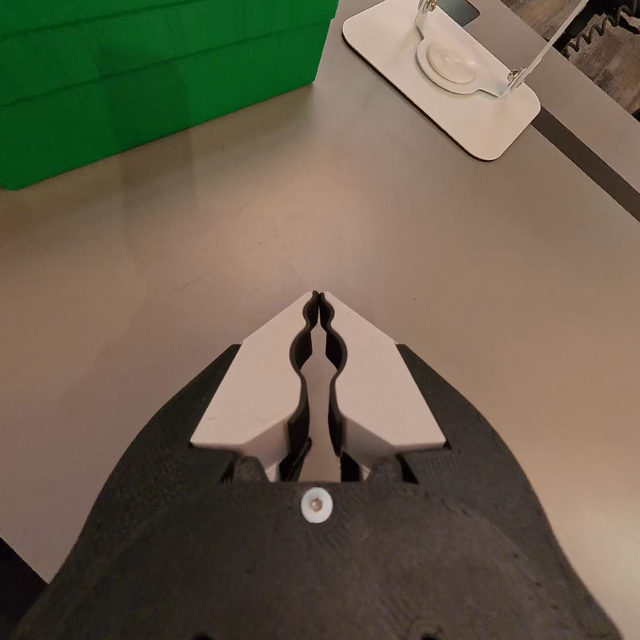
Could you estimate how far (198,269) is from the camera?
19.1 centimetres

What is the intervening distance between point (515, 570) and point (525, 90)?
19.49 inches

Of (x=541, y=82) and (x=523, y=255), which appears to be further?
(x=541, y=82)

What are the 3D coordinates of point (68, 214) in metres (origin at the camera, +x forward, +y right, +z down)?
(0.181, -0.170, -0.071)

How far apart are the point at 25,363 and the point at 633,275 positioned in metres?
0.535

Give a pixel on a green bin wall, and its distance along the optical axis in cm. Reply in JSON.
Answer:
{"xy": [138, 76], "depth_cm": 16.6}

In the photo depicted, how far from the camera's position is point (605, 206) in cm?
31.6

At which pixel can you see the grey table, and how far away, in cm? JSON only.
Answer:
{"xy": [381, 242], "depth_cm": 23.3}

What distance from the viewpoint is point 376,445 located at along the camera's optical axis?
2.58 inches

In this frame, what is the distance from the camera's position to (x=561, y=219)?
292mm

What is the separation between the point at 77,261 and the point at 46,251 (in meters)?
0.019

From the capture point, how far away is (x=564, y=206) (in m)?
0.300

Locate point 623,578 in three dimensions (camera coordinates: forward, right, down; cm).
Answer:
(19.8, 22.4, 19.1)

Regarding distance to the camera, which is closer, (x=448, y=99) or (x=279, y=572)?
(x=279, y=572)

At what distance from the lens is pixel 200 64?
18.3 centimetres

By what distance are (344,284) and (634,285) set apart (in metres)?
0.328

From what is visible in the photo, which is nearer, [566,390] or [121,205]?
[121,205]

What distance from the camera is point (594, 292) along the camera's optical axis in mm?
273

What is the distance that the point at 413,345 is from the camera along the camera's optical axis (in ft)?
0.698
